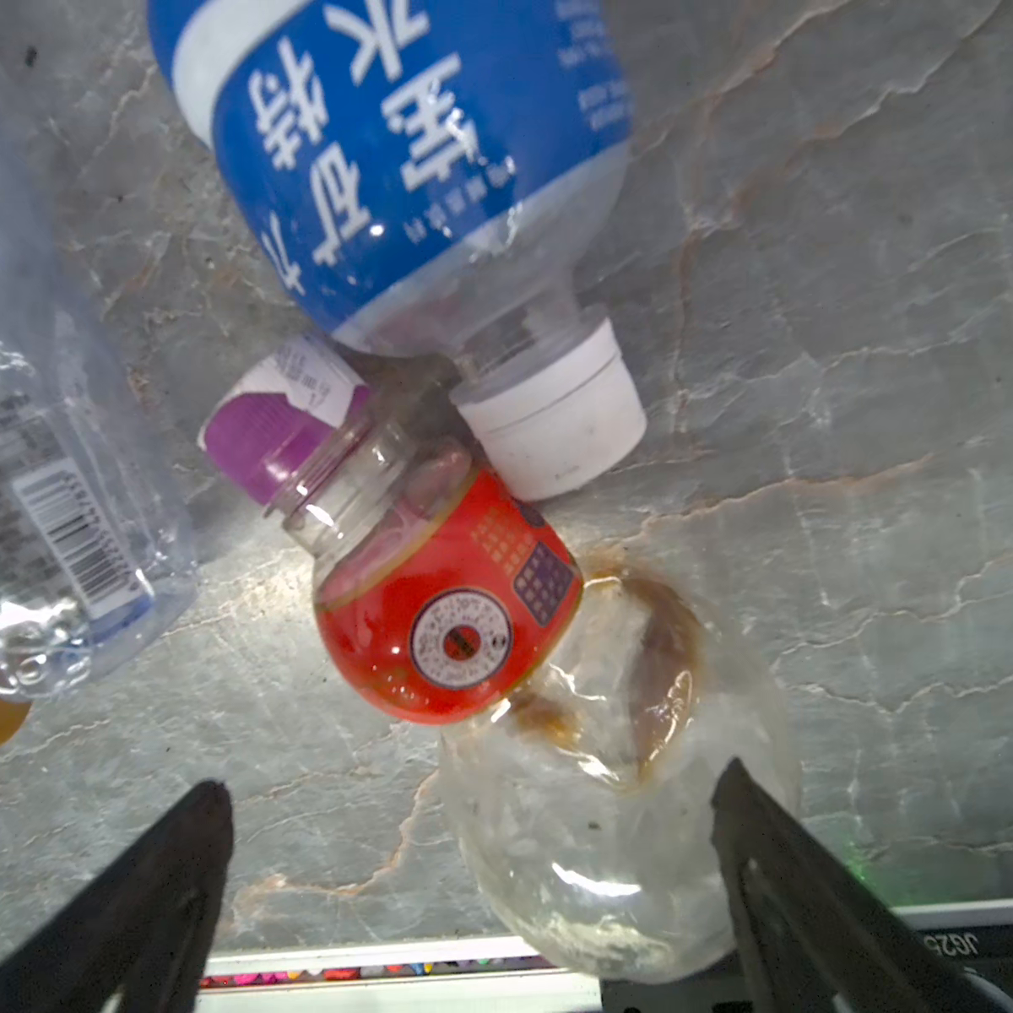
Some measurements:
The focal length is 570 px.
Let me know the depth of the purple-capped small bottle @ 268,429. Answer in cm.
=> 10cm.
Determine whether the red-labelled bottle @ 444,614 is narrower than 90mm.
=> Yes.
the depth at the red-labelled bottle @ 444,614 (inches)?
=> 4in.
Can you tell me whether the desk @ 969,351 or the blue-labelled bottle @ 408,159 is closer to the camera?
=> The blue-labelled bottle.
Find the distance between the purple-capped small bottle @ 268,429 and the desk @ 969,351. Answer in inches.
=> 6in.
